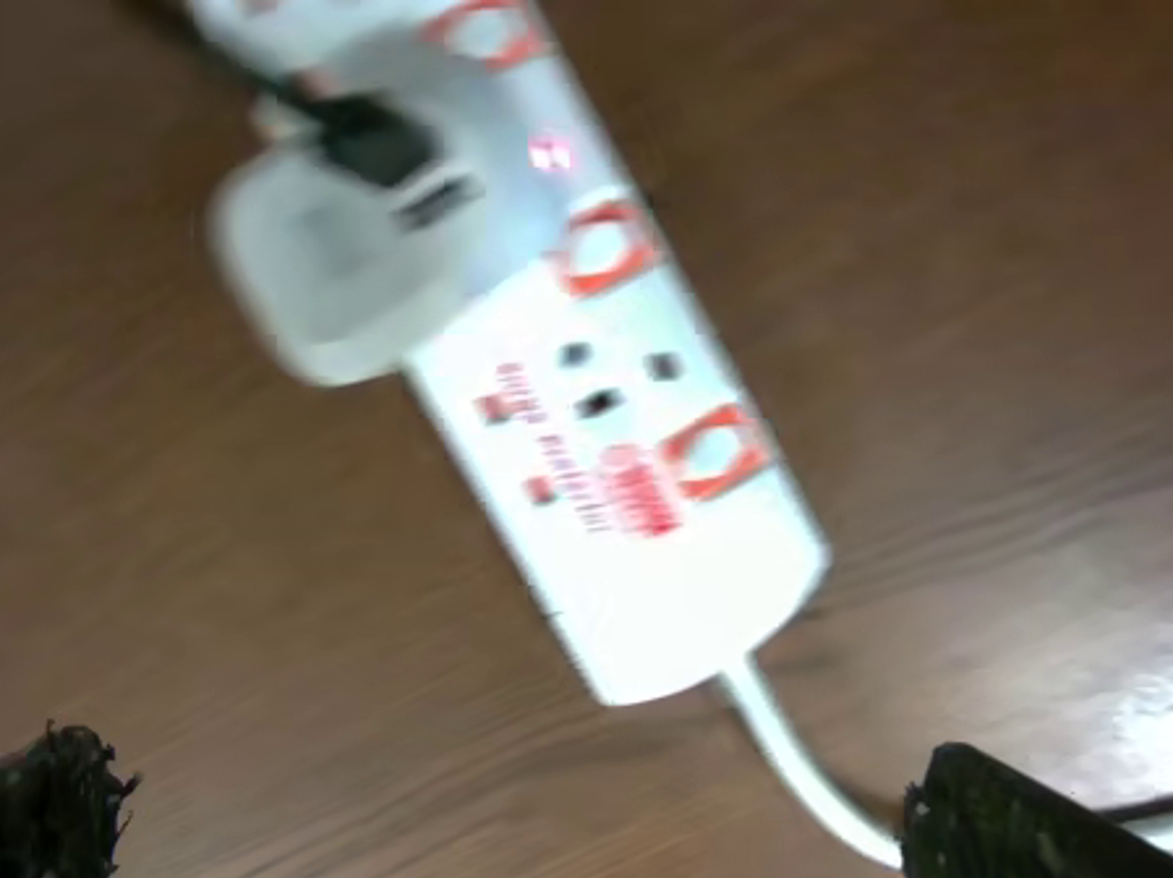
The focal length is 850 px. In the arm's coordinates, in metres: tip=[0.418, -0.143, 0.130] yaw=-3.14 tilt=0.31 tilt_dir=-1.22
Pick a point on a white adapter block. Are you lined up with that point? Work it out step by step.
White adapter block: at (320, 249)
Spot straight below the gripper: (572, 549)
Offset right in the picture ≈ -0.050 m
Offset up in the picture ≈ 0.067 m
Picture right, in the arm's axes = (cos(yaw), sin(yaw)) = (cos(-3.14), sin(-3.14)) = (-1.000, -0.002)
Picture up, in the arm's axes = (-sin(yaw), cos(yaw)) = (0.002, -1.000)
Move = offset right × picture right + offset up × picture up = -0.050 × (-1.000, -0.002) + 0.067 × (0.002, -1.000) = (0.050, -0.067) m
New position = tip + move = (0.418, -0.143) + (0.050, -0.067) = (0.468, -0.210) m
Length of the move = √(0.050² + (-0.067)²) = 0.084 m
Lined up (within 0.02 m)? 0.084 ≥ 0.02, so no
